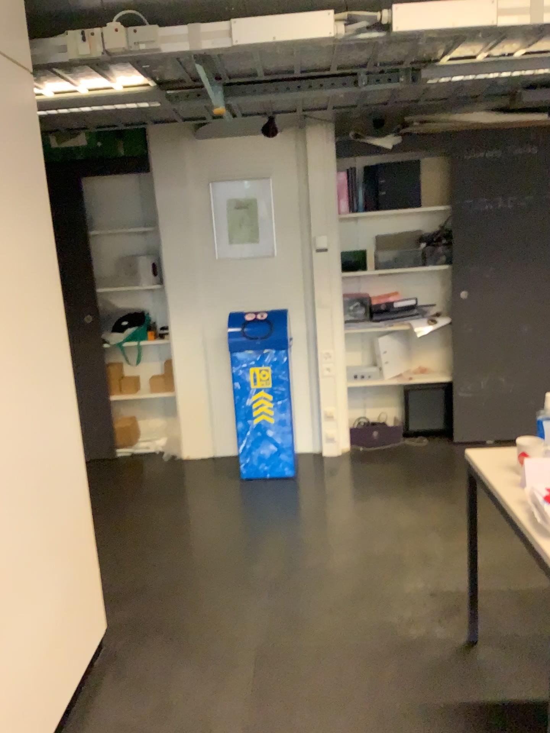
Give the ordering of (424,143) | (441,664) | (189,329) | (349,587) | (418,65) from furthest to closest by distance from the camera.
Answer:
(189,329) > (424,143) > (349,587) > (418,65) > (441,664)

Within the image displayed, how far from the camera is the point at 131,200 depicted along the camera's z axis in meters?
4.47

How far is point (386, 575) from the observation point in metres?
2.74

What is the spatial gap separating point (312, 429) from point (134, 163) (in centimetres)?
215

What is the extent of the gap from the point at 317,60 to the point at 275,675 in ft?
7.37

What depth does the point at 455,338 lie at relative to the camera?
4.28 metres

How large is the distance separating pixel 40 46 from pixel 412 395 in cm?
333

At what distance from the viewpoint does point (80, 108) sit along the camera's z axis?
2713 mm

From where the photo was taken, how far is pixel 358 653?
88.3 inches

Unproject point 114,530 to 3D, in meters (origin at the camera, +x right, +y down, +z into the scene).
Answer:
(-0.88, 0.91, 3.36)

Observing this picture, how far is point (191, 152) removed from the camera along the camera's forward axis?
4070mm

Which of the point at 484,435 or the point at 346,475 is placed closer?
the point at 346,475

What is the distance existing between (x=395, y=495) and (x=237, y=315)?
1.46m

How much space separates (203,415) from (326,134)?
2.08 metres

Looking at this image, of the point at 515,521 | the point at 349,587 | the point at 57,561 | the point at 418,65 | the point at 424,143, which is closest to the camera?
the point at 515,521

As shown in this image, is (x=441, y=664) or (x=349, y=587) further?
(x=349, y=587)

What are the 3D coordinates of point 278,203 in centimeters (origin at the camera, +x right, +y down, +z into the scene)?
(1, -108, 411)

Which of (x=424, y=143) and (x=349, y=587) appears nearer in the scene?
(x=349, y=587)

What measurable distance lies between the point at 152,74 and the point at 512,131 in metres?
2.51

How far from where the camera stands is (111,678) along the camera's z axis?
2186 mm

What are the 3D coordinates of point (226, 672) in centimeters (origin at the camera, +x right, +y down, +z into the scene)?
(-18, 110, 218)

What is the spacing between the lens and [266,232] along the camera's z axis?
4.15 metres

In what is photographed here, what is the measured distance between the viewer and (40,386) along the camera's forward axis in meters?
1.92
